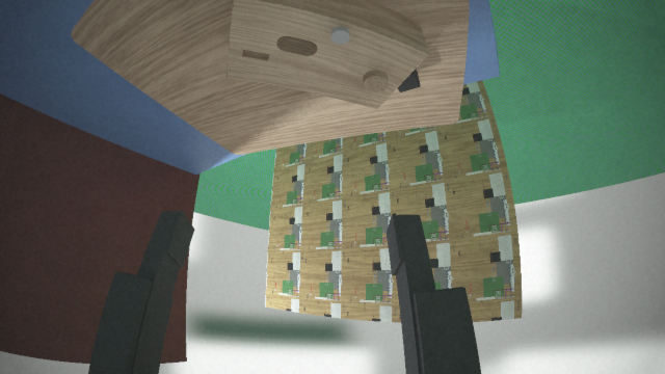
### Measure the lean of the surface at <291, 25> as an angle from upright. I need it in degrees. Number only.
90

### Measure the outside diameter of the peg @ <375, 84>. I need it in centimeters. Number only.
2.7

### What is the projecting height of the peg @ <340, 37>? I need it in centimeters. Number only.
0.7

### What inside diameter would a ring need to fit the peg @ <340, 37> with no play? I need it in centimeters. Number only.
1.6

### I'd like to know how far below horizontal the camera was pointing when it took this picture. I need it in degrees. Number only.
19

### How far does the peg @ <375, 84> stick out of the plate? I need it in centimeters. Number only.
0.9

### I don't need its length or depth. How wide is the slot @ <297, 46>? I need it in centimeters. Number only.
2.0

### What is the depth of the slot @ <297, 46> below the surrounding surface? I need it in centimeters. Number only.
1.7

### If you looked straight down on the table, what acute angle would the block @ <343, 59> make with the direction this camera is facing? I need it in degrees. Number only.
70

